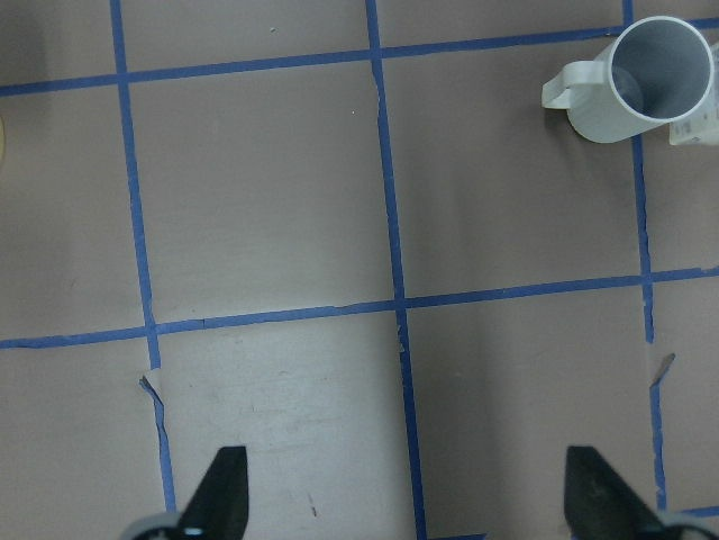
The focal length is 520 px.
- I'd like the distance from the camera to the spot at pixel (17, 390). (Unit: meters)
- Around 0.501 meters.
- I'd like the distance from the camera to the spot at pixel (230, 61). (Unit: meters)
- Around 0.491 meters.
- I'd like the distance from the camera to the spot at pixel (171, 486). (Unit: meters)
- Around 0.508 meters.
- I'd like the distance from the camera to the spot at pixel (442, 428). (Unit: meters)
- Around 0.509 meters.
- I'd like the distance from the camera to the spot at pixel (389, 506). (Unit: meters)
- Around 0.511 meters.
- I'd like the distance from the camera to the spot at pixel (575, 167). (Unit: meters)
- Around 0.499 meters.
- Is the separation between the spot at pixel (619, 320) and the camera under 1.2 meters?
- Yes.
